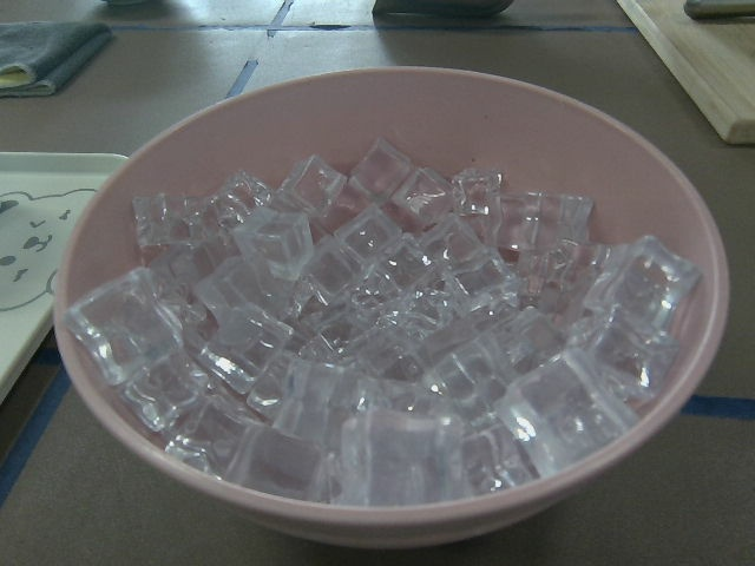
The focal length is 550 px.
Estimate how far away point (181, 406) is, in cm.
14.8
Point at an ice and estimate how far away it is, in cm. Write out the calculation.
Pixel: (399, 456)
Edge pixels: (342, 457), (460, 457)
Apparent size = 460 - 342 = 118 px
True size ≈ 2.8 cm
Distance = focal length * true size / apparent size = 550 * 2.8 / 118 = 13.1 cm
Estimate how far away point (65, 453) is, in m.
0.226
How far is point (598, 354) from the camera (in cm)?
15.4
